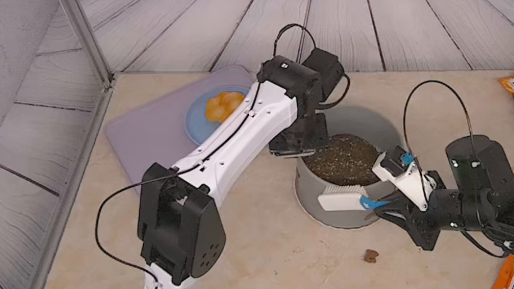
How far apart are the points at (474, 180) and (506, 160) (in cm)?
4.9
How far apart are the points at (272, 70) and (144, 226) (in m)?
0.257
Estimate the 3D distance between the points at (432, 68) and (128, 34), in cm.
79.1
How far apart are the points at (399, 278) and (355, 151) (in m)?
0.255
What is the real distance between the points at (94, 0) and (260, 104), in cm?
69.7
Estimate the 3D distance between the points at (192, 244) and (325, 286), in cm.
42.7
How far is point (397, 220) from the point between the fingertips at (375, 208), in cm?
4.3
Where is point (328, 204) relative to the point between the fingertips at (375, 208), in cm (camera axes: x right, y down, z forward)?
-7.1, 0.7, 7.0
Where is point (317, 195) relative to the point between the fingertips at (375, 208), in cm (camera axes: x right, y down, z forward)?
-9.0, -0.8, 7.0
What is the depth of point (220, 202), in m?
0.563
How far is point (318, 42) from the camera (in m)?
1.193
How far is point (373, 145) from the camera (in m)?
0.998
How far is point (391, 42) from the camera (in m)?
1.200
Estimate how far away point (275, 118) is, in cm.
60.8
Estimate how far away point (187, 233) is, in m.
0.527
